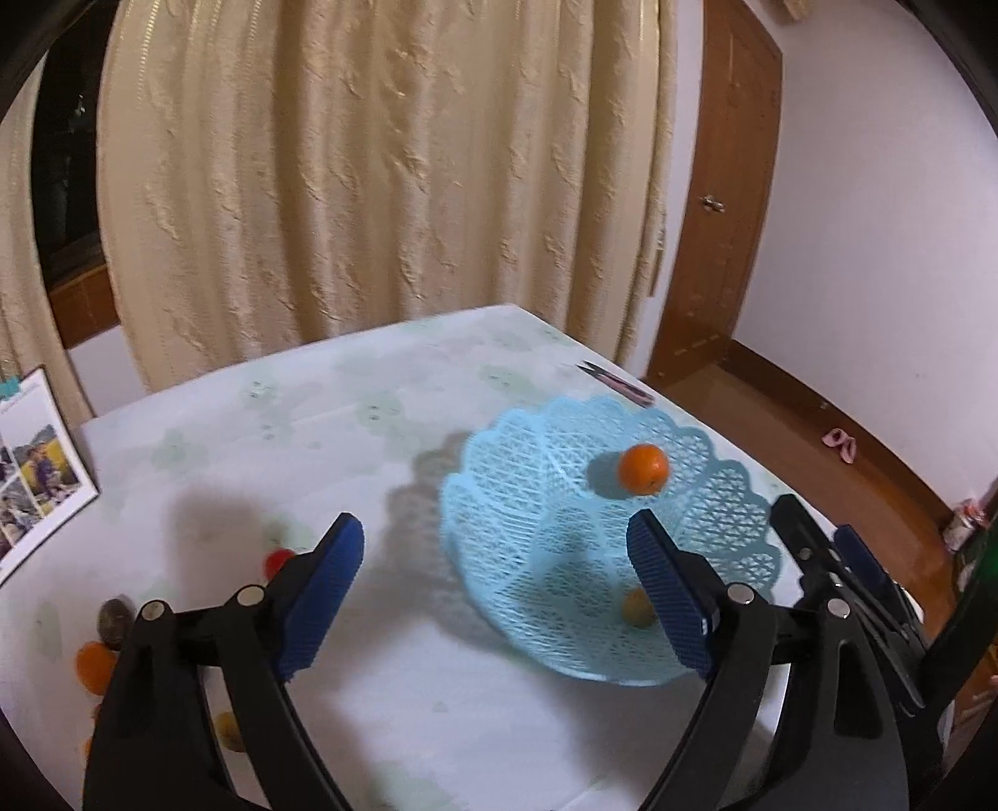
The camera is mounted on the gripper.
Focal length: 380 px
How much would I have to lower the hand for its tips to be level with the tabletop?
The drop is 0.113 m.
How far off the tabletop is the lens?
The camera is at 0.221 m.
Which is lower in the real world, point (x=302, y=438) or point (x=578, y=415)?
It's point (x=302, y=438).
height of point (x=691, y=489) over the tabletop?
Its height is 0.025 m.
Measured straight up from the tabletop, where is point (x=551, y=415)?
It's 0.046 m up.
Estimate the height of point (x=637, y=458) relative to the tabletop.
Its height is 0.043 m.
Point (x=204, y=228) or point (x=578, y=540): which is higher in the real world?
It's point (x=204, y=228).
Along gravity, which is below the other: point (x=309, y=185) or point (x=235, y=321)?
Point (x=235, y=321) is lower.
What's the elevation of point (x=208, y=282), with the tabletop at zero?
It's 0.080 m up.
